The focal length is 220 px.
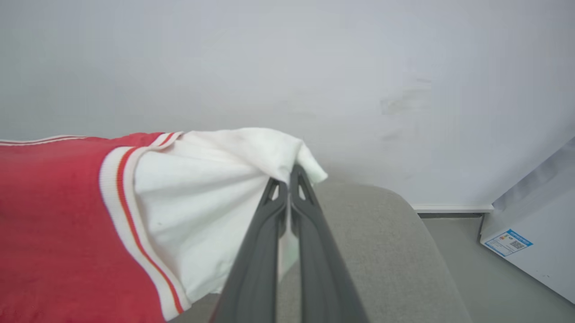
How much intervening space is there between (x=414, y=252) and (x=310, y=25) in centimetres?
40.8

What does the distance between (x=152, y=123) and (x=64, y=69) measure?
0.553 feet

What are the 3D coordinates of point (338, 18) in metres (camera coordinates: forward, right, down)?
(0.355, 0.085, -0.230)

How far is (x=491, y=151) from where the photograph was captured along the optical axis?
1.933 feet

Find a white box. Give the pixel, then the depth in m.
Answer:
(530,224), 0.590 m

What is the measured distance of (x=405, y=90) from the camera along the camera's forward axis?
44.9cm

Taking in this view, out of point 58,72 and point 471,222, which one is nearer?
point 58,72

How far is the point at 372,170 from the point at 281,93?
1.120 ft

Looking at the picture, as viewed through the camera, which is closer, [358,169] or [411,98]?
[411,98]

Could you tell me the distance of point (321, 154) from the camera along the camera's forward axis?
1.826 feet

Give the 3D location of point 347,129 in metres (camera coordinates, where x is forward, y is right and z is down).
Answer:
(0.509, 0.142, -0.069)

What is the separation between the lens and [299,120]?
48.6 centimetres

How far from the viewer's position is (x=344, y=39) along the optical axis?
0.377 m

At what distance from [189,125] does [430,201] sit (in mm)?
775

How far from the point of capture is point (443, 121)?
1.670 feet

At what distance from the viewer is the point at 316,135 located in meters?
0.515

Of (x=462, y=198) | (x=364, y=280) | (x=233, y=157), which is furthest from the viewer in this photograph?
(x=462, y=198)

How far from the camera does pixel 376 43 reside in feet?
1.257
